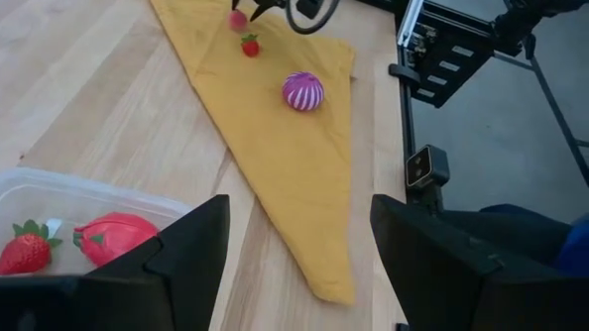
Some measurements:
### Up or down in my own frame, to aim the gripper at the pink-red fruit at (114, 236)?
down

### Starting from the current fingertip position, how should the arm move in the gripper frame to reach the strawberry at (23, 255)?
20.4 cm to the left, then 10.0 cm down, then 10.6 cm forward

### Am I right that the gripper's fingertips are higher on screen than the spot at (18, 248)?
yes

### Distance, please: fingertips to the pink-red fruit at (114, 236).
approx. 20.0 cm

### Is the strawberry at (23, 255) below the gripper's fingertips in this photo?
yes

